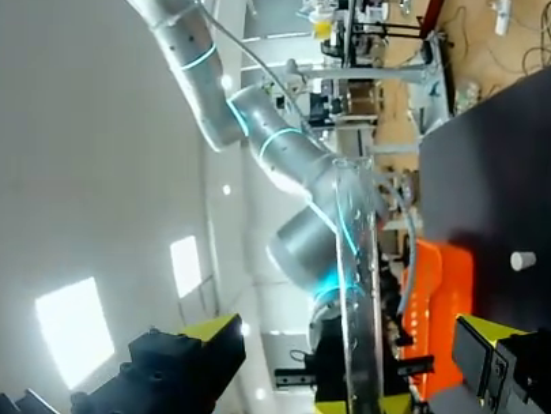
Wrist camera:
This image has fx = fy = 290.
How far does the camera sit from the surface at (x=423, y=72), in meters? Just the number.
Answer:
1.938
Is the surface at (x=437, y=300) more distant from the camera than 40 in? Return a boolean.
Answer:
False
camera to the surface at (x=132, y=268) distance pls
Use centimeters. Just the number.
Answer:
224.4
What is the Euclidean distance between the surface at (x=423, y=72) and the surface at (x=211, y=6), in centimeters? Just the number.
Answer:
355.3
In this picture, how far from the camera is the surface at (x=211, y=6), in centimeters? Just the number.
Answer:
370.4
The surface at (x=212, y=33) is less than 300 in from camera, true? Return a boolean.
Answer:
True
